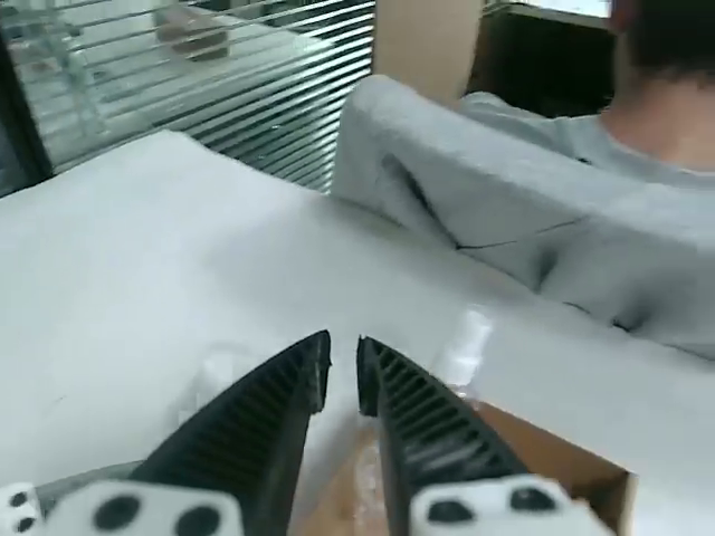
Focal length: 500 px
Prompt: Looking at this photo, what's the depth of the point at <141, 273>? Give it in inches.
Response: Approx. 19.2 inches

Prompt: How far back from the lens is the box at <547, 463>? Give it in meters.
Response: Approx. 0.326 meters

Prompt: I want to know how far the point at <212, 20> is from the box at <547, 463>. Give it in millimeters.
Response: Approx. 748 millimeters

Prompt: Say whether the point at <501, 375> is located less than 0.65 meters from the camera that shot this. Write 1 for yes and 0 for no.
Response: 1

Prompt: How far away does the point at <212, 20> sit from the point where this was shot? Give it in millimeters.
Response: Approx. 761 millimeters

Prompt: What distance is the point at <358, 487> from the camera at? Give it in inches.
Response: Approx. 12.9 inches

